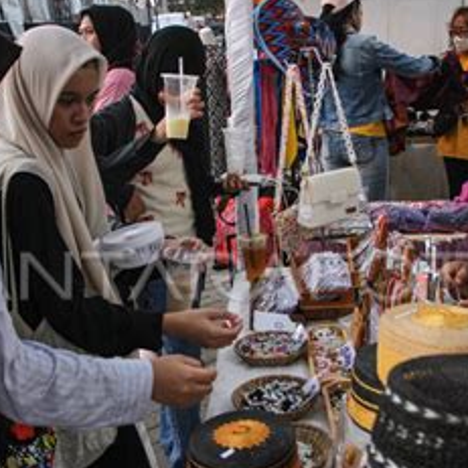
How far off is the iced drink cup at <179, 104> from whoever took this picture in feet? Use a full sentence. The camera sees the iced drink cup at <179, 104> at a depth of 8.4 feet.
